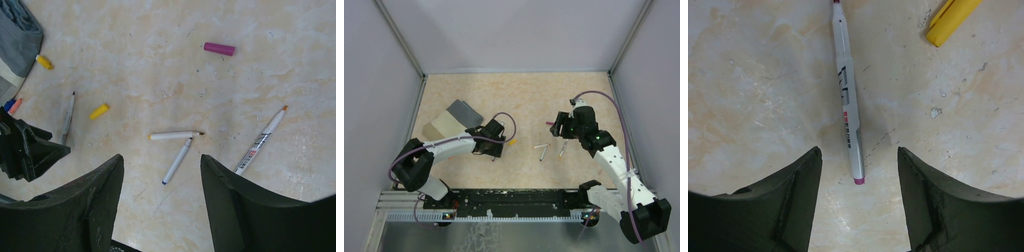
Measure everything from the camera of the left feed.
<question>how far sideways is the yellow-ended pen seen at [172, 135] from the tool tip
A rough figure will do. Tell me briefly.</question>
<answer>About 1 centimetre to the right, I think.</answer>
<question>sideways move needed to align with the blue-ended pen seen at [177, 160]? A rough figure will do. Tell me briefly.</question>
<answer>2 centimetres to the right, approximately.</answer>
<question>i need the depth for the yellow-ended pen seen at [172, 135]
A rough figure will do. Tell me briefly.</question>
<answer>About 31 centimetres from the camera.</answer>
